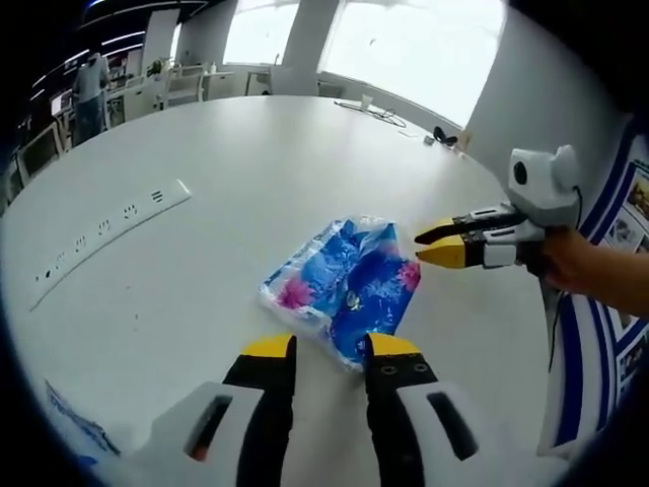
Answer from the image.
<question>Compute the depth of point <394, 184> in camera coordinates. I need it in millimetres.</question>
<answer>around 376 mm</answer>
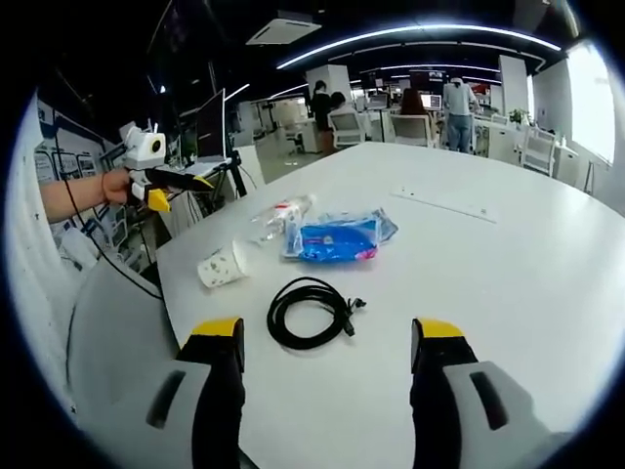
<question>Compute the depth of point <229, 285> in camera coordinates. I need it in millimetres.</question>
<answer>around 335 mm</answer>
